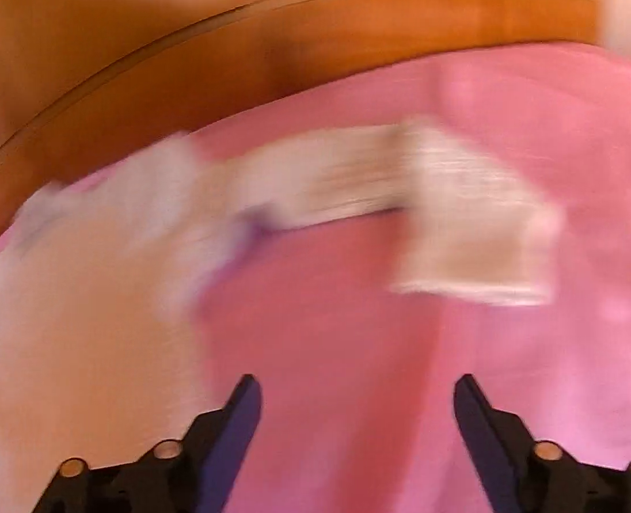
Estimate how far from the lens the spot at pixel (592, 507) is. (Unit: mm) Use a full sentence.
The spot at pixel (592, 507) lies at roughly 47 mm from the camera.
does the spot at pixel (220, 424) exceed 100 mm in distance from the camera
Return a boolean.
False
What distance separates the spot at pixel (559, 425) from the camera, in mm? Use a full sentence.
In this image, the depth of the spot at pixel (559, 425) is roughly 127 mm.
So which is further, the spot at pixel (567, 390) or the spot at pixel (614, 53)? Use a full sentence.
Comparing the spot at pixel (614, 53) and the spot at pixel (567, 390), the more distant object is the spot at pixel (614, 53).
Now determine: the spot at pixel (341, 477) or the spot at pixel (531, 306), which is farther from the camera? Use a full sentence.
Checking the spot at pixel (341, 477) against the spot at pixel (531, 306), the farther from the camera turns out to be the spot at pixel (531, 306).
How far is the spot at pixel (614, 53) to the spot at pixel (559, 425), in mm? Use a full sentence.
The distance of the spot at pixel (614, 53) from the spot at pixel (559, 425) is about 740 mm.
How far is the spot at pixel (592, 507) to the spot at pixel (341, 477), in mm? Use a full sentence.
In the real scene, the spot at pixel (592, 507) and the spot at pixel (341, 477) are separated by 113 mm, point to point.
